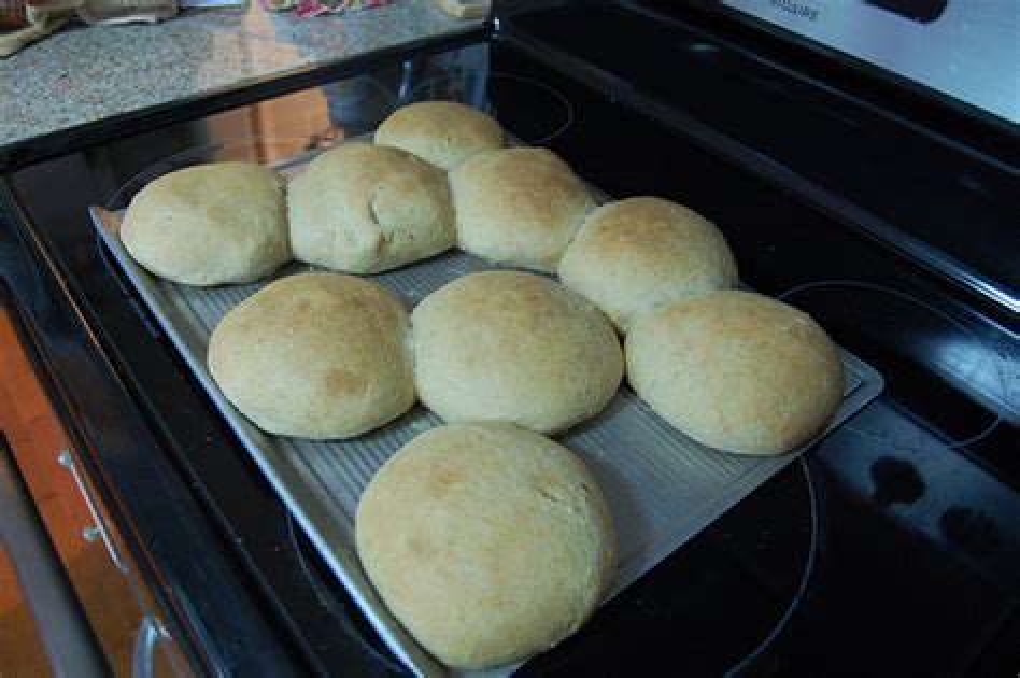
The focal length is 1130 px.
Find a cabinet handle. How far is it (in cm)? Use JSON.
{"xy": [93, 513], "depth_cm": 58.3}
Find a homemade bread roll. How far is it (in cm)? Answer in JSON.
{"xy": [487, 543], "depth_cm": 48.8}
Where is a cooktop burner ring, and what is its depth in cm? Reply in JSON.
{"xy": [941, 319], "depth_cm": 64.5}
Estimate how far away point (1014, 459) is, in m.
0.586
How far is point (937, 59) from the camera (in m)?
0.624
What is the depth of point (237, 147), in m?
0.738
